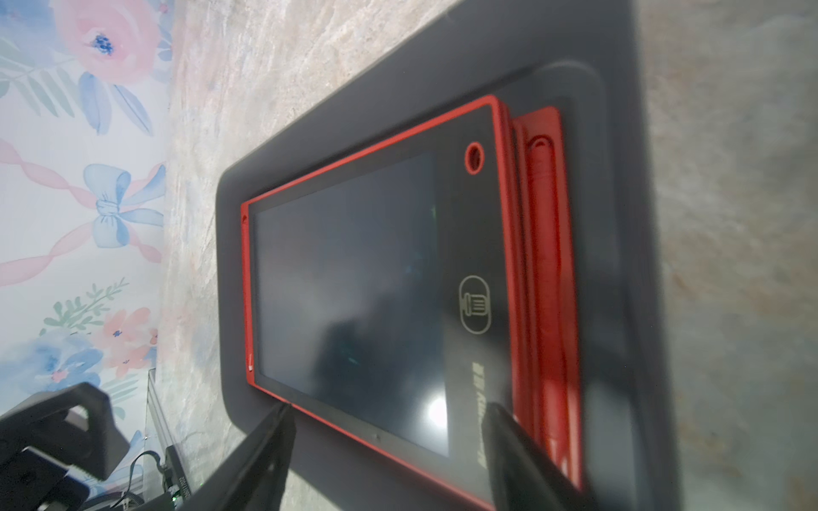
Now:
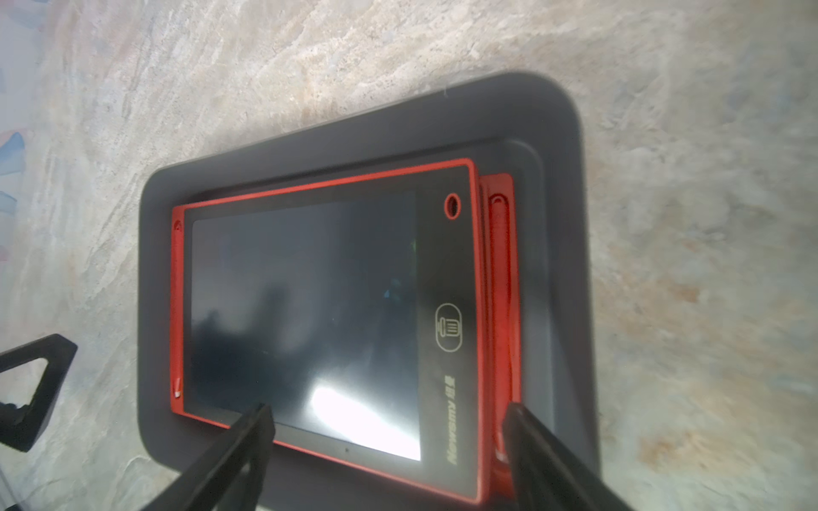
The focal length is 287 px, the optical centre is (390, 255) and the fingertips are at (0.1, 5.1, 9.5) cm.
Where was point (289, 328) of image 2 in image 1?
[334, 308]
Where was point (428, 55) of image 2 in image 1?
out of view
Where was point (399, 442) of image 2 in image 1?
[424, 433]
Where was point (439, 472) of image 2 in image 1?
[465, 473]
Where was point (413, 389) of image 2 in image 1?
[439, 375]
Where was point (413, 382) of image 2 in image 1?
[439, 367]
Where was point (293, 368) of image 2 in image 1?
[335, 349]
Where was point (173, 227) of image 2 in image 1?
[241, 222]
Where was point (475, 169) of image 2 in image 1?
[501, 107]
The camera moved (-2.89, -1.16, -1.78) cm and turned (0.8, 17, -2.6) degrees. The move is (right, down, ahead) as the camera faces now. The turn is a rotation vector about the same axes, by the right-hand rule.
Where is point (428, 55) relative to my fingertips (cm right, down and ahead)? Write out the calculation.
Match in image 1: out of view, so can't triangulate
Estimated depth: about 16.3 cm
Right of the camera: about 2.2 cm
Down from the camera: about -10.6 cm
From the fingertips = (right, down, depth) - fingertips = (2.2, -10.6, 16.3) - (0.1, 5.1, 9.5) = (2.1, -15.7, 6.8) cm
If I closed now, would that point be between the fingertips? no
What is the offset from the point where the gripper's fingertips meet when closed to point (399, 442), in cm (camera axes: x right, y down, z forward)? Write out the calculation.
Match in image 1: (424, 433)
Lens distortion: small
Without the rotation = (424, 433) rotated by (-0.8, -17, 2.6) degrees = (330, 440)
Parallax in x = 330 - 399 = -69 px
Pixels from centre = 330 - 390 = -60 px
Depth = (focal length * move right - pixels from centre * move ahead) / parallax = (287 * (-2.89) - (-60) * (-1.78)) / (-69) = (-829.43 - 106.8) / (-69) = -936.23 / (-69) = 13.6 cm
Right of the camera: about 0.4 cm
Down from the camera: about 8.3 cm
From the fingertips = (right, down, depth) - fingertips = (0.4, 8.3, 13.6) - (0.1, 5.1, 9.5) = (0.3, 3.2, 4.1) cm
If I closed now, would that point be between the fingertips? no
